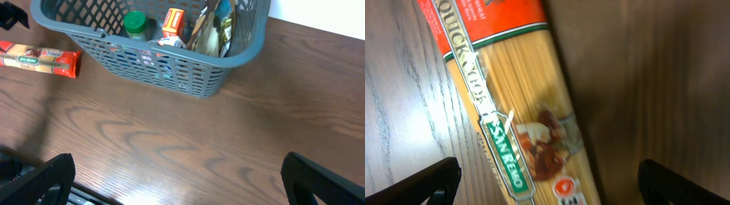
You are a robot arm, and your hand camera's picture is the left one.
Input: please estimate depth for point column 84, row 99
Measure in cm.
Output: Roughly 58cm
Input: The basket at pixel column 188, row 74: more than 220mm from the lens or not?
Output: Yes
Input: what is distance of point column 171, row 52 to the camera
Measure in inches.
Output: Roughly 12in
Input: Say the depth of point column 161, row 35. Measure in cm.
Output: Roughly 62cm
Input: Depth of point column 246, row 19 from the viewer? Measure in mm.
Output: Roughly 393mm
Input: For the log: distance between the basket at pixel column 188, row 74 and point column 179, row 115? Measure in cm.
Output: Roughly 19cm
